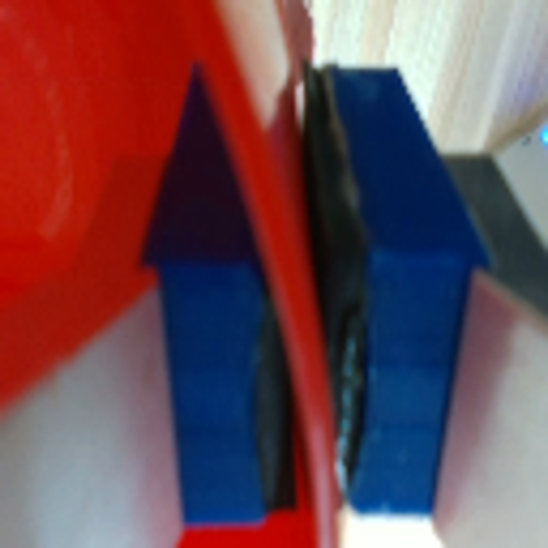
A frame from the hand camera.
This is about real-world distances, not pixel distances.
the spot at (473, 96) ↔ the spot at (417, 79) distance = 2.8 in
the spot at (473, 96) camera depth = 25.2 in
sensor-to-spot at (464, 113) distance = 25.6 in
